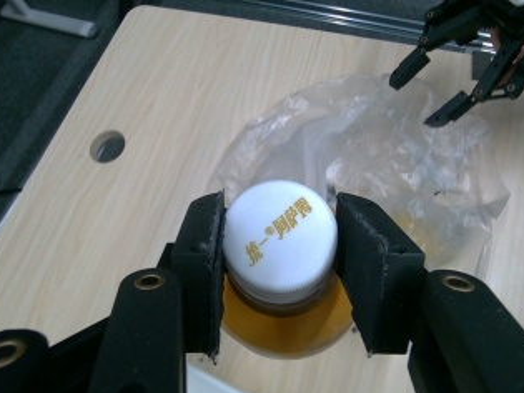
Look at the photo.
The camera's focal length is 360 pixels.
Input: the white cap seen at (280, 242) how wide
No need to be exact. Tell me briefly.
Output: I'd estimate 3 centimeters.
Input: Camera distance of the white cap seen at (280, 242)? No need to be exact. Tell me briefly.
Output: About 9 centimeters from the camera.
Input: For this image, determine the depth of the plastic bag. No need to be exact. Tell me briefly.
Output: The camera is 39 centimeters from the plastic bag.
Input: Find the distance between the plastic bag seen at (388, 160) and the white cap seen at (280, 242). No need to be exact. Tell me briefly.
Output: Somewhere around 33 centimeters.
